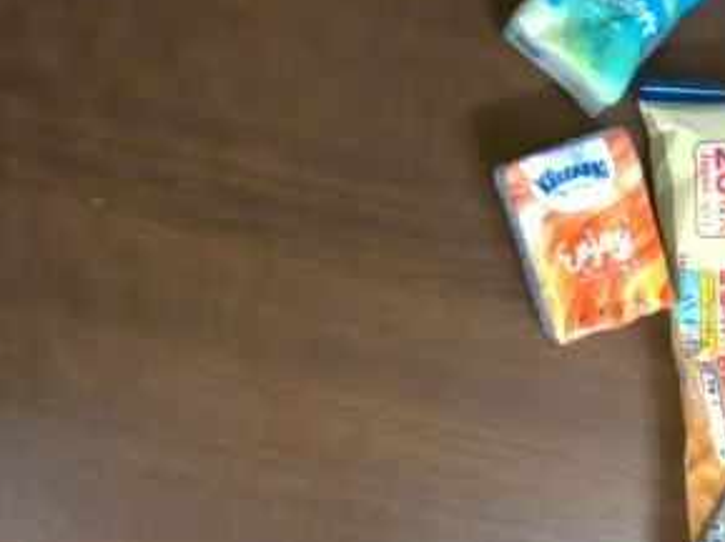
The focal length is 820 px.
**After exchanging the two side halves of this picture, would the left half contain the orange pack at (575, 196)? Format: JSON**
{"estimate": "yes"}

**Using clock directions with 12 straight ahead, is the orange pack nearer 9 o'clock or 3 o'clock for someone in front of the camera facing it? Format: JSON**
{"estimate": "9 o'clock"}

